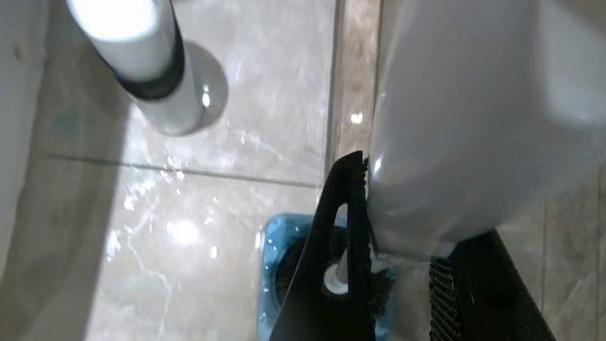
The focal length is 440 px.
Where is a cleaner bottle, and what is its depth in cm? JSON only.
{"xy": [120, 4], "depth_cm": 25.5}
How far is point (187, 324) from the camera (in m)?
0.466
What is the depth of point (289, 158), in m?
0.513
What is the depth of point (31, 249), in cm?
43.7
